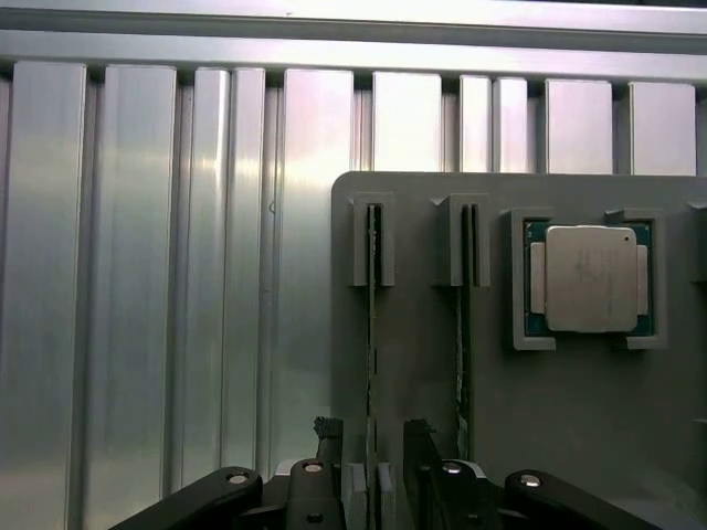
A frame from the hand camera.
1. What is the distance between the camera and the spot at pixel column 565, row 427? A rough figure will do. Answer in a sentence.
The distance from the camera to the spot at pixel column 565, row 427 comes out to 7 in.
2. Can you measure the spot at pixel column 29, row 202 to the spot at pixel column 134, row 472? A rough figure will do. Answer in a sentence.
Measured point to point, the spot at pixel column 29, row 202 and the spot at pixel column 134, row 472 are 5 in apart.
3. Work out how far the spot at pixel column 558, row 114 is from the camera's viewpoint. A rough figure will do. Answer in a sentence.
Seen from the camera, the spot at pixel column 558, row 114 lies at a depth of 8 in.
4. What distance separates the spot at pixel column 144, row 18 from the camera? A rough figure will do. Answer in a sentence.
The spot at pixel column 144, row 18 sits 8 in from the camera.
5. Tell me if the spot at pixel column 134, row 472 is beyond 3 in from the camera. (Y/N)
Y.
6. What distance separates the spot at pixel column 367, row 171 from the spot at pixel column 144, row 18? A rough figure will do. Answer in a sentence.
The distance of the spot at pixel column 367, row 171 from the spot at pixel column 144, row 18 is about 5 in.
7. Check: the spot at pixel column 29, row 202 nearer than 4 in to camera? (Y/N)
N.
